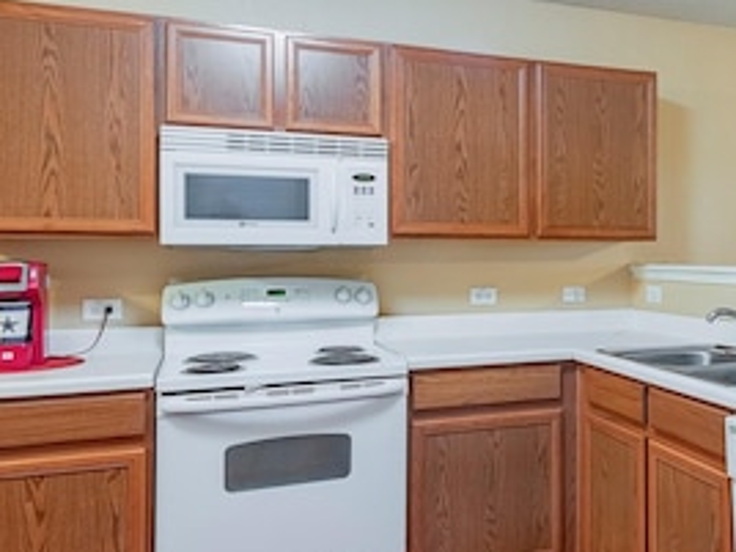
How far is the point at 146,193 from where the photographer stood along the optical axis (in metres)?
2.84

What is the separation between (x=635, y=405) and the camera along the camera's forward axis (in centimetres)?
240

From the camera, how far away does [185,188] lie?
282 centimetres

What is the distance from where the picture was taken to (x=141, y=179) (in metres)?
2.83

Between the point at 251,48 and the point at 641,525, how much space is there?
212 centimetres

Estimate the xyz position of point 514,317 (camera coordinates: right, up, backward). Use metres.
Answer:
(0.68, -0.19, -3.43)

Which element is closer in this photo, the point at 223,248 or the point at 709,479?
the point at 709,479

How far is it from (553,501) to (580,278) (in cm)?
116

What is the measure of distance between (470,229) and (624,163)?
754 mm

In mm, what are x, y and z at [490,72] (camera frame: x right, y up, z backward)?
(505, 819, -3032)

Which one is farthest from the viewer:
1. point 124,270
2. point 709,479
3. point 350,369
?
point 124,270

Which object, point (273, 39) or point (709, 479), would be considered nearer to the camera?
point (709, 479)

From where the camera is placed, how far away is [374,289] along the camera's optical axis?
3193mm

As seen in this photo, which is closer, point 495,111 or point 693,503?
point 693,503

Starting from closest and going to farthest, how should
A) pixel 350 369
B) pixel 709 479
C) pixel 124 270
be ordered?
pixel 709 479
pixel 350 369
pixel 124 270

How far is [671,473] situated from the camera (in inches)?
86.1

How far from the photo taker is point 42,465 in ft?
8.20

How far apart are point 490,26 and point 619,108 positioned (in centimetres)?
72

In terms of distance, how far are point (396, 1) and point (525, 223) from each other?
1127 millimetres

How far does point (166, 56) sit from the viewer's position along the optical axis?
9.32 feet

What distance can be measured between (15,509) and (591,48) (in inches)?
113

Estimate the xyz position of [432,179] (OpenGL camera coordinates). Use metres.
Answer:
(0.27, 0.38, -3.01)

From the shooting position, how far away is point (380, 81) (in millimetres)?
2957
